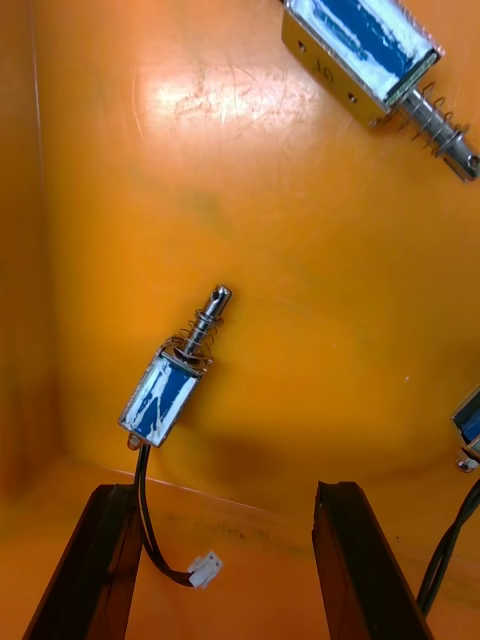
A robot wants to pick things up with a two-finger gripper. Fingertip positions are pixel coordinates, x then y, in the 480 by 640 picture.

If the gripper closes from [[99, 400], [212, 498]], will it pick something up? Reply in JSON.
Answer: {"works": false, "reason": "slips"}

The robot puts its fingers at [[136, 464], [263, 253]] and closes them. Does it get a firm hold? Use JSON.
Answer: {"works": false, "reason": "blocked"}

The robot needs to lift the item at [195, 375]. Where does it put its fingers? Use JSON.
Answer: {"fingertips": [[128, 335], [233, 399]]}

